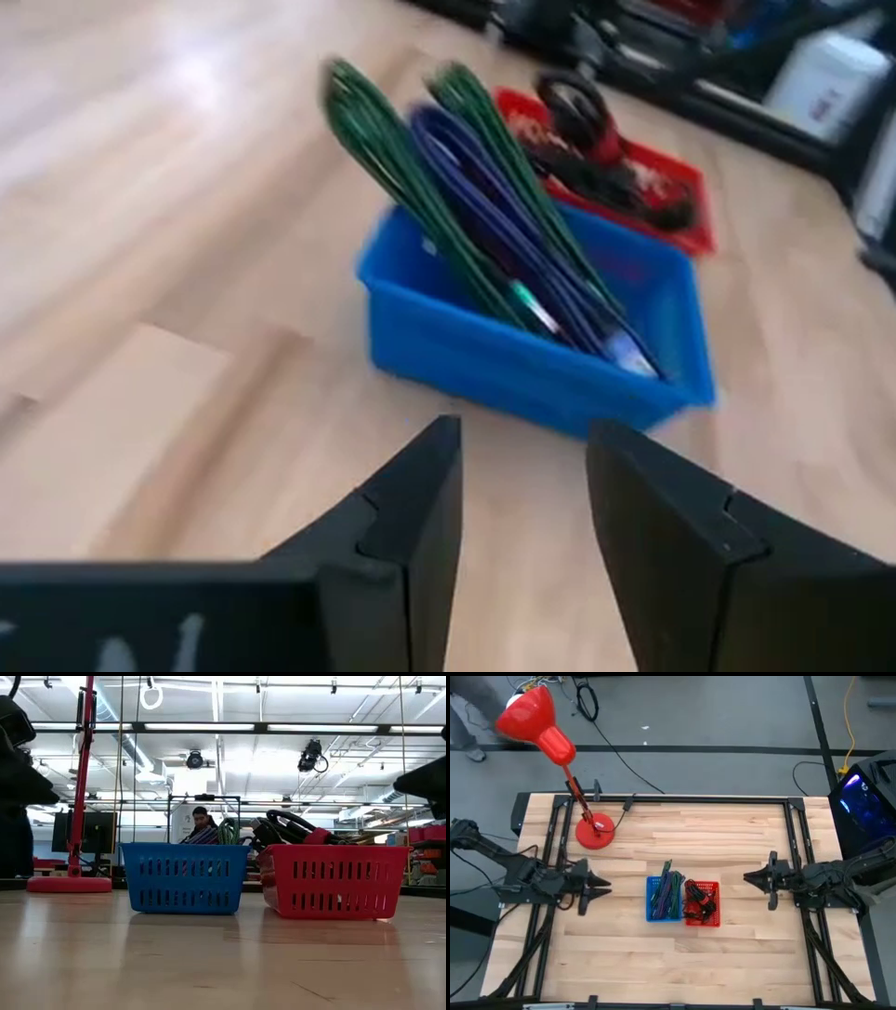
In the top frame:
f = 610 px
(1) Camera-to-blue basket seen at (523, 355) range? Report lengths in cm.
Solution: About 24.5 cm.
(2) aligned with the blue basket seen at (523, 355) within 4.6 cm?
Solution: Yes.
